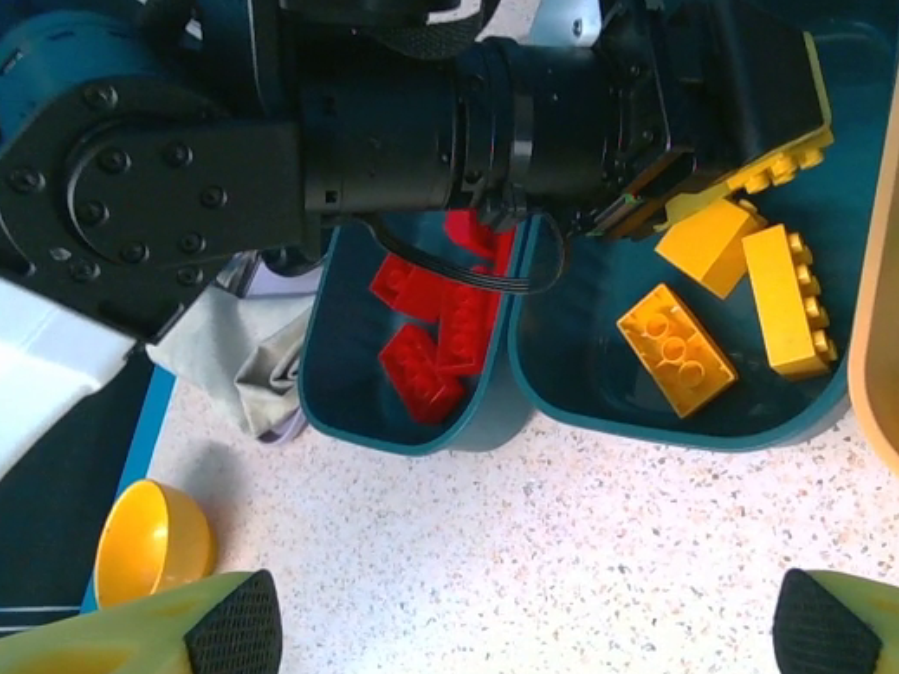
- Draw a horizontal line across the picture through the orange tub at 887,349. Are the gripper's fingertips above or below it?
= below
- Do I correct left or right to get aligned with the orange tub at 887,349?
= right
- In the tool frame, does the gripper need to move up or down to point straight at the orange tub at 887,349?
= down
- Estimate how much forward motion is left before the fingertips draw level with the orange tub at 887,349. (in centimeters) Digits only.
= 15.7
